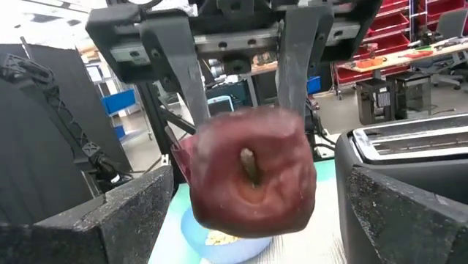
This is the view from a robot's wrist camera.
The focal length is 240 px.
Query: My fingers vs the fruit at (248,176): how far apart, left to right?
Result: To line the gripper up with the fruit at (248,176), it needs to move 0.5 centimeters to the left.
Query: For this image, determine the depth of the fruit at (248,176).
Result: From where the picture was taken, the fruit at (248,176) is about 9.2 centimeters away.
